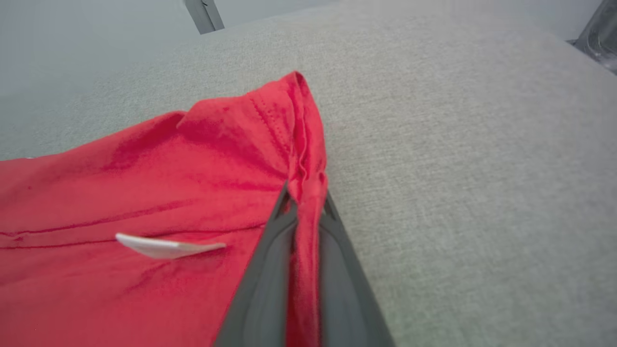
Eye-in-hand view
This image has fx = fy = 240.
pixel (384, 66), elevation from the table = 0 cm
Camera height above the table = 11 cm
